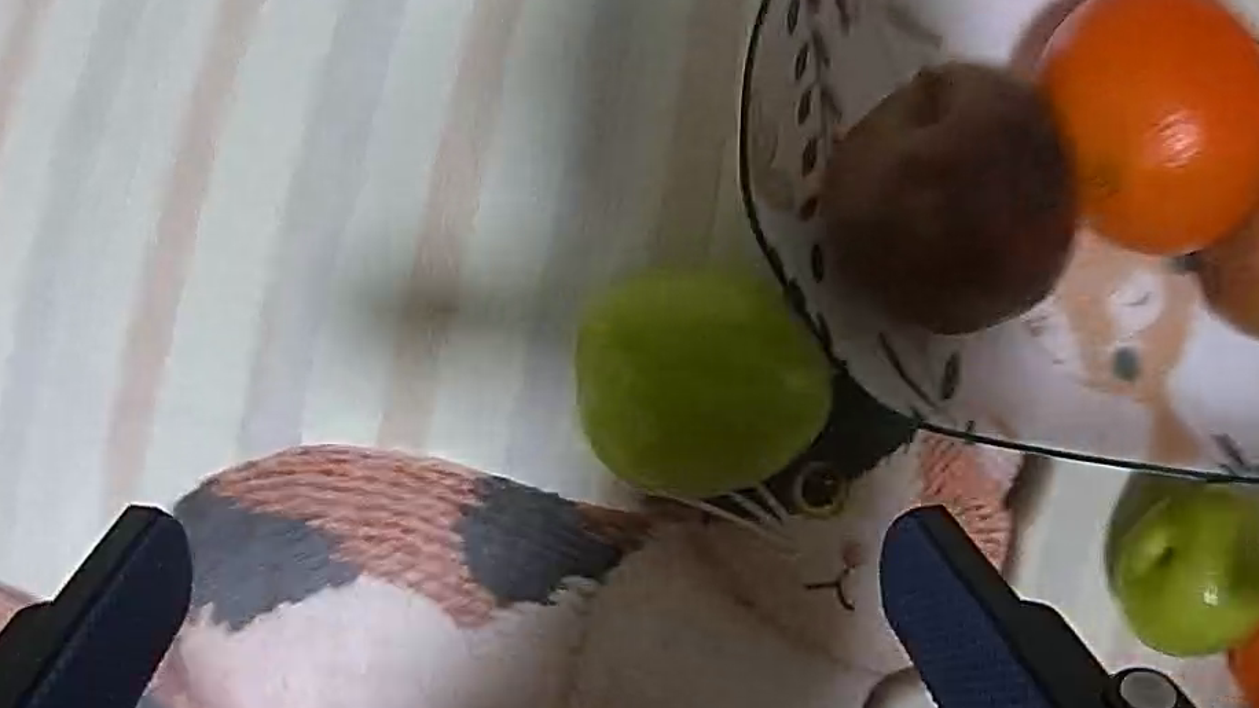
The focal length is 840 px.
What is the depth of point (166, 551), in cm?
9.8
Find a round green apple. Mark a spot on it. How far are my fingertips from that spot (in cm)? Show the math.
Where the fingertips would meet: pixel (530, 485), depth ≈ 13.1 cm
Round green apple: pixel (704, 384), depth ≈ 17.4 cm
Forward = object depth - fingertip depth = 17.4 - 13.1 = 4.3 cm
Right of the fingertips ≈ 3.7 cm
Down from the fingertips ≈ -1.0 cm
Total distance = sqrt(forward^2 + right^2 + down^2) = sqrt(4.3^2 + 3.7^2 + (-1.0)^2) = 5.8 cm
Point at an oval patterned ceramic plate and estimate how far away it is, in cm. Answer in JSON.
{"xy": [1124, 371], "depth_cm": 21.1}
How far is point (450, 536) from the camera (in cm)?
21.6
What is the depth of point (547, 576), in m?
0.214
